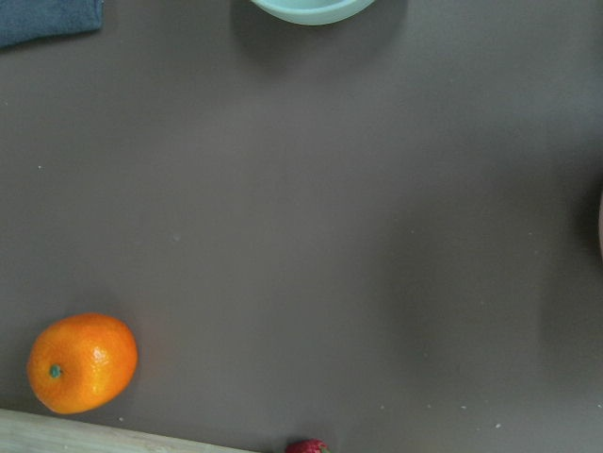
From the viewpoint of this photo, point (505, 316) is 0.300 m away.
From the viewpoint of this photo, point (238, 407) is 0.337 m away.
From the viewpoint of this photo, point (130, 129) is 0.360 m away.
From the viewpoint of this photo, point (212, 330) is 0.343 m away.
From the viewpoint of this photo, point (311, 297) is 0.327 m away.
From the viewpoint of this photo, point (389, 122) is 0.317 m away.
